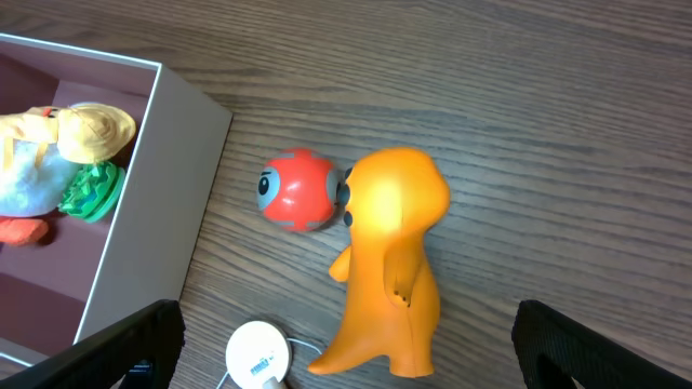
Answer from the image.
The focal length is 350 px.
Which vertical edge of the frame is the closest one to the green ribbed toy, right or left?
a. left
b. right
-> a
A lid slides in horizontally and hides the painted eye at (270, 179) only after hiding the green ribbed toy. From which side of the image does it enter: left or right?
a. left
b. right
-> a
Should the gripper head right in the camera's view if it wants to get sideways closer to the painted eye?
a. yes
b. no
-> b
